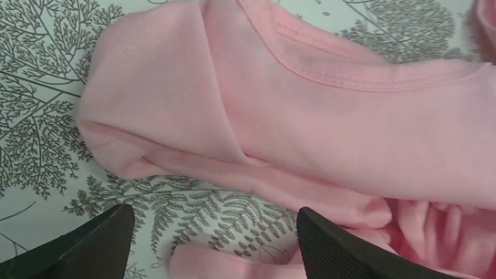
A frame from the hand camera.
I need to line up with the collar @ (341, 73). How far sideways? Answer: 0.060 m to the right
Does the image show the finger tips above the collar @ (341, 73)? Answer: no
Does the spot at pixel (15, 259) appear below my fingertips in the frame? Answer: yes
